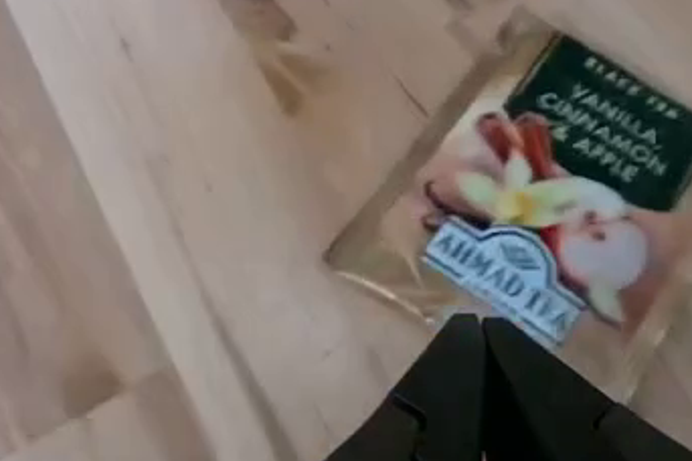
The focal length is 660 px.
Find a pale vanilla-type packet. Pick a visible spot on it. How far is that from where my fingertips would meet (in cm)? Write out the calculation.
Where the fingertips would meet: at (492, 352), depth ≈ 11.0 cm
Pale vanilla-type packet: at (545, 215), depth ≈ 13.5 cm
Forward = object depth - fingertip depth = 13.5 - 11.0 = 2.5 cm
Right of the fingertips ≈ 1.3 cm
Down from the fingertips ≈ -2.4 cm
Distance = sqrt(forward^2 + right^2 + down^2) = sqrt(2.5^2 + 1.3^2 + (-2.4)^2) = 3.7 cm
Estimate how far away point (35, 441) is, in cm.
11.9
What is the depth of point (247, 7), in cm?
15.7
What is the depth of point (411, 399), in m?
0.074
